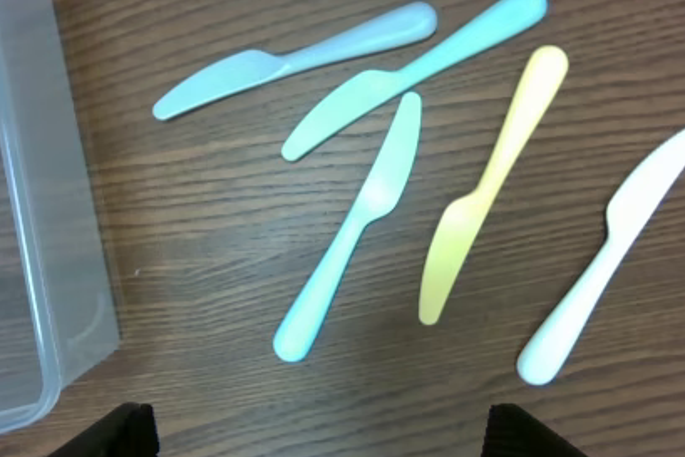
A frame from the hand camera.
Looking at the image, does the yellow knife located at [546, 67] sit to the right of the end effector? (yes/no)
yes
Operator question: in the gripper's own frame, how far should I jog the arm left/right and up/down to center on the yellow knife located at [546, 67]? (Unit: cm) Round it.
13 cm right / 3 cm up
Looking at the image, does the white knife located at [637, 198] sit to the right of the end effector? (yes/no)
yes
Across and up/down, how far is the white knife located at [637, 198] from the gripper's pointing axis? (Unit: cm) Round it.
18 cm right / 4 cm down
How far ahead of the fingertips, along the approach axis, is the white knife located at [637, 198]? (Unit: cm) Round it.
~22 cm
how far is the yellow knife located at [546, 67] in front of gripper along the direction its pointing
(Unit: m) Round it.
~0.25 m
